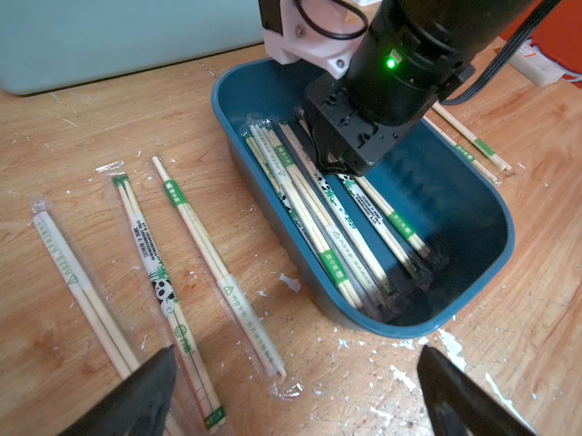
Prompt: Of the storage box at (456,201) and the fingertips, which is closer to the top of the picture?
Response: the storage box at (456,201)

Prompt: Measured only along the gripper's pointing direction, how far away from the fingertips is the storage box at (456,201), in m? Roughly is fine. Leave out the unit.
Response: 0.14

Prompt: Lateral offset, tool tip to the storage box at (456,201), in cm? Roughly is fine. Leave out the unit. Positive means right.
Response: +14

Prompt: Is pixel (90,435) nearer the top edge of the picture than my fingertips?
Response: no

